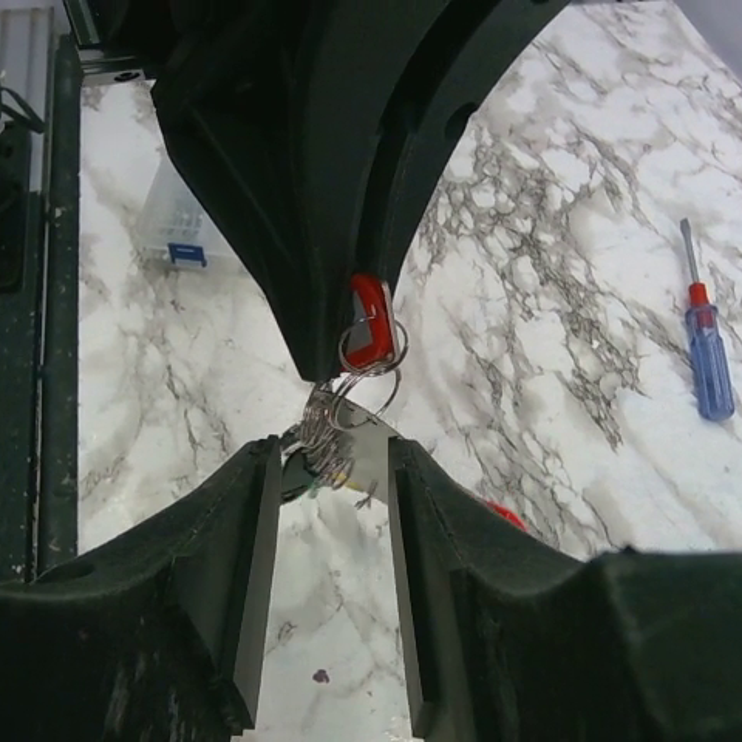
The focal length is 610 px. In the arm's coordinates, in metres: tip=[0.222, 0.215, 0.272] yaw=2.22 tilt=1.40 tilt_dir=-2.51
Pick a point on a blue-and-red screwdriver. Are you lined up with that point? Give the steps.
Blue-and-red screwdriver: at (713, 385)
Spot straight below the gripper: (315, 621)
Offset right in the picture ~ 0.296 m
Offset up in the picture ~ 0.161 m
Picture right, in the arm's axes = (cos(yaw), sin(yaw)) = (cos(2.22), sin(2.22)) = (-0.605, 0.797)
Picture up, in the arm's axes = (-sin(yaw), cos(yaw)) = (-0.797, -0.605)
Move = offset right * picture right + offset up * picture up = 0.296 * (-0.605, 0.797) + 0.161 * (-0.797, -0.605) = (-0.307, 0.139) m
New position = tip + move = (0.222, 0.215) + (-0.307, 0.139) = (-0.085, 0.354) m
Length of the move = sqrt((-0.307)**2 + 0.139**2) = 0.337 m
Lined up (within 0.02 m)? 0.337 >= 0.02, so no
